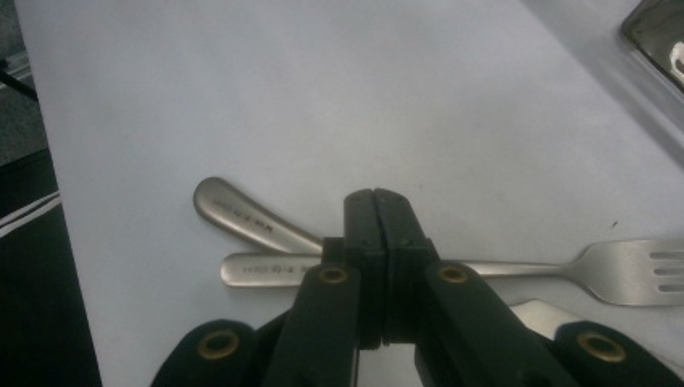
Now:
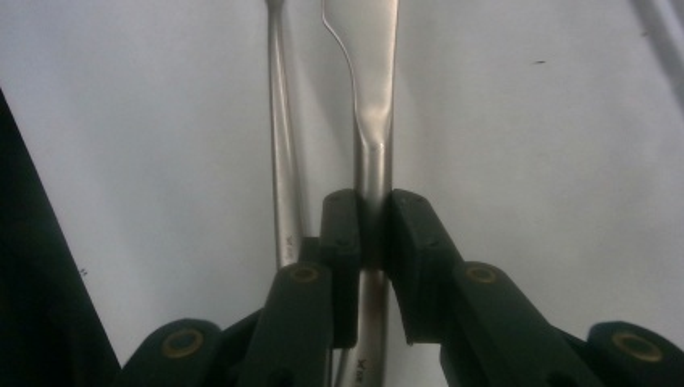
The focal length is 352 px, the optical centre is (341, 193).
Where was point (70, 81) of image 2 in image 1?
[148, 266]
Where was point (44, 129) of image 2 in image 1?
[115, 318]
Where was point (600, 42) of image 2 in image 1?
[666, 202]
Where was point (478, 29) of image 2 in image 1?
[546, 197]
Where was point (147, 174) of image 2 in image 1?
hidden
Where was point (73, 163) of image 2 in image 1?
[141, 355]
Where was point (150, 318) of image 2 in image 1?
out of view
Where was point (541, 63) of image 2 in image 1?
[614, 224]
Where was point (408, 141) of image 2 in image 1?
hidden
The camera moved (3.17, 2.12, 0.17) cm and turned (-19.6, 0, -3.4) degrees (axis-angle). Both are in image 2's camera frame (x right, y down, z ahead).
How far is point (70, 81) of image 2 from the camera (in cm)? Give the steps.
Match in image 1: (148, 266)
Lens distortion: small
Without the rotation = (148, 266) rotated by (19.6, 0, 3.4) degrees = (149, 133)
Shift in x = 149 - 70 = 79 px
Pixels from centre = 149 - 341 = -192 px
Depth = (focal length * move right - pixels from centre * move ahead) / shift = (352 * 3.17 - (-192) * 0.17) / 79 = (1115.84 - (-32.64)) / 79 = 1148.48 / 79 = 14.5 cm
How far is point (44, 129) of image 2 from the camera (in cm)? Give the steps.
Match in image 1: (115, 318)
Lens distortion: small
Without the rotation = (115, 318) rotated by (19.6, 0, 3.4) degrees = (124, 180)
Shift in x = 124 - 44 = 80 px
Pixels from centre = 124 - 341 = -217 px
Depth = (focal length * move right - pixels from centre * move ahead) / shift = (352 * 3.17 - (-217) * 0.17) / 80 = (1115.84 - (-36.89)) / 80 = 1152.73 / 80 = 14.4 cm
